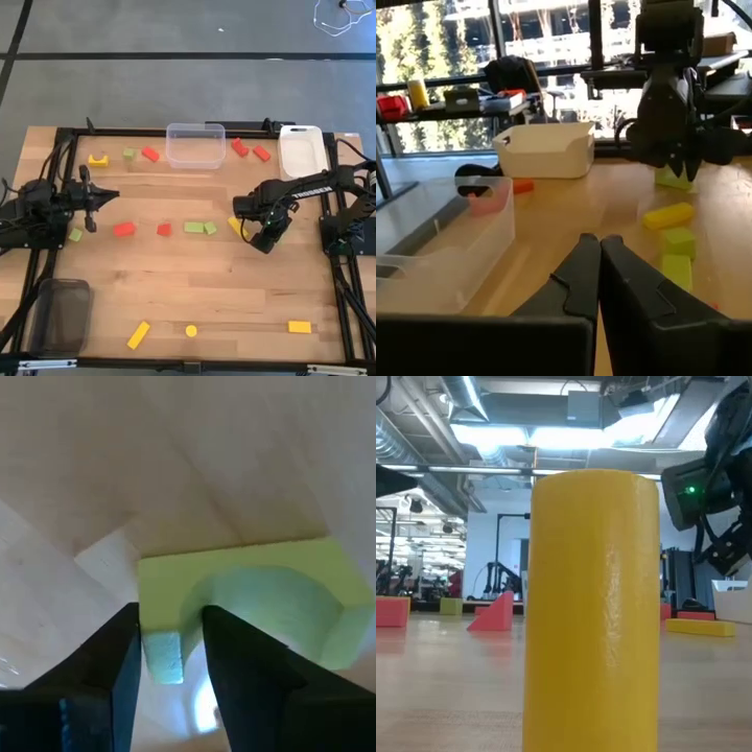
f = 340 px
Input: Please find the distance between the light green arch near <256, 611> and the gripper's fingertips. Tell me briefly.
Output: The light green arch near <256, 611> is 27 mm away.
